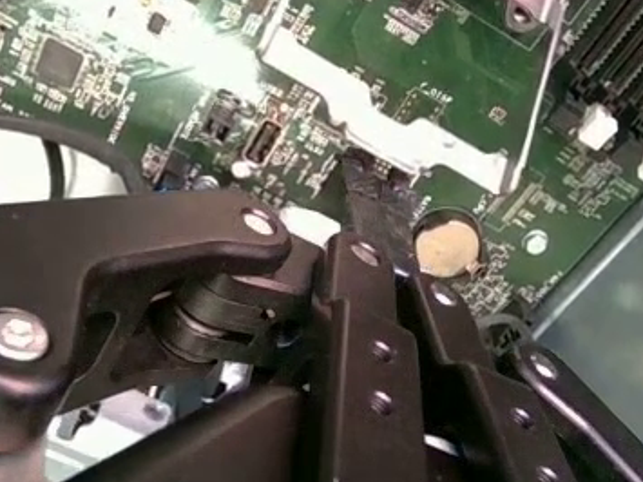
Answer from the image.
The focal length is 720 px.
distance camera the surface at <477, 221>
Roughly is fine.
9 in
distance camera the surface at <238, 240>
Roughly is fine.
4 in
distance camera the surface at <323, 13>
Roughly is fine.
7 in
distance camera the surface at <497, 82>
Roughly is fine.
8 in
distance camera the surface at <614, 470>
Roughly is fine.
4 in
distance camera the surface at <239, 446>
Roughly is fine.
3 in
